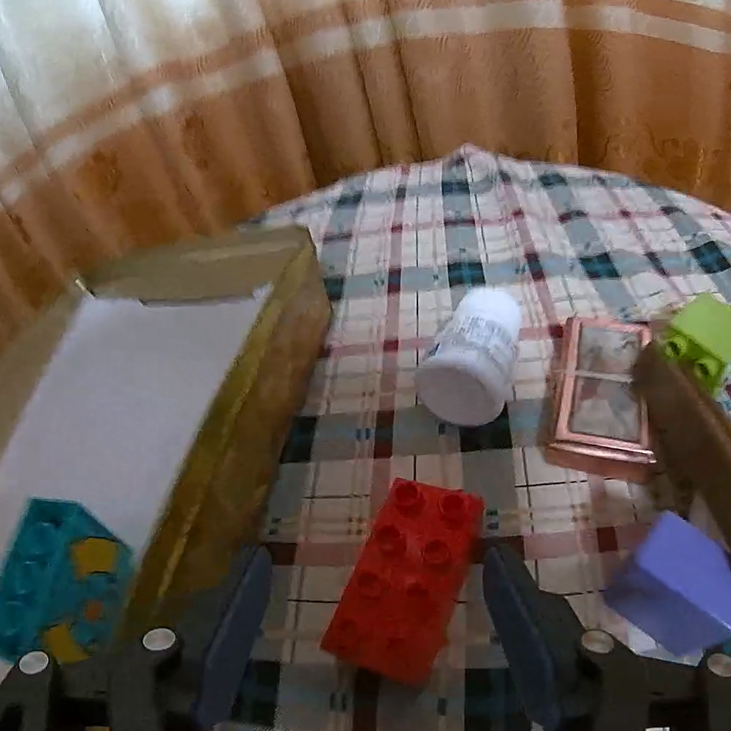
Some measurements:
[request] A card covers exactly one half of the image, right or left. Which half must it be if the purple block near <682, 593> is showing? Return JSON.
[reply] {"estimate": "left"}
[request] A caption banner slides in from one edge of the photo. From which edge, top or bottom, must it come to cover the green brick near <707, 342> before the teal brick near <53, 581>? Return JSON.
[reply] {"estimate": "top"}
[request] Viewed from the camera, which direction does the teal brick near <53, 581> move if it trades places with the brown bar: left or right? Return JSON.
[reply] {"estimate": "right"}
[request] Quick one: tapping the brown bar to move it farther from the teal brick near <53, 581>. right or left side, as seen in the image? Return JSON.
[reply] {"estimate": "left"}
